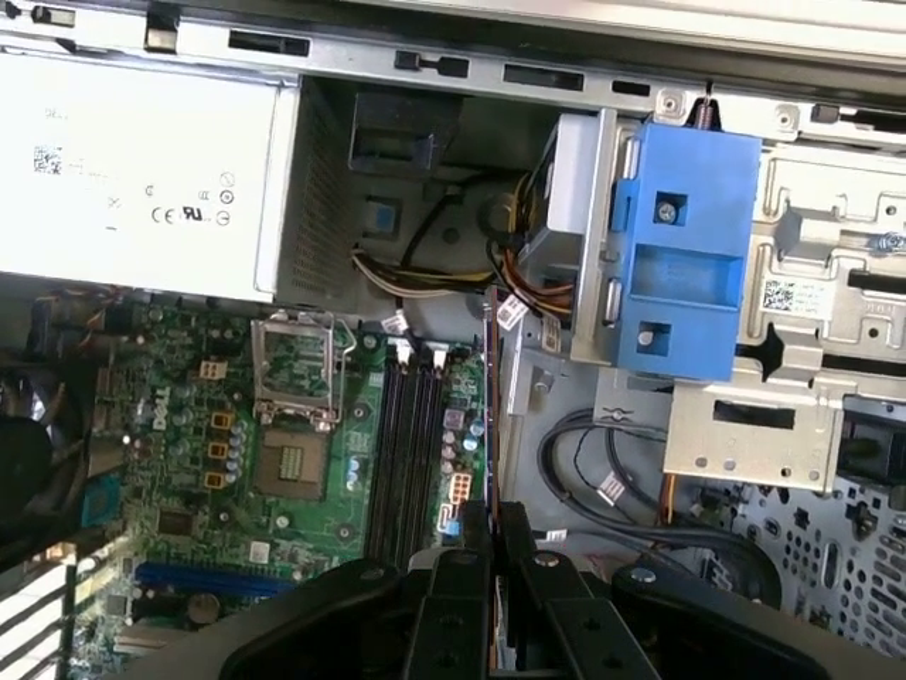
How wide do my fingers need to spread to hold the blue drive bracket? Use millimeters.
about 42 mm

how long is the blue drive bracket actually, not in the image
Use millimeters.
about 82 mm

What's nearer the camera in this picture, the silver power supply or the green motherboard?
the silver power supply

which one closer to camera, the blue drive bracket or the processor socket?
the blue drive bracket

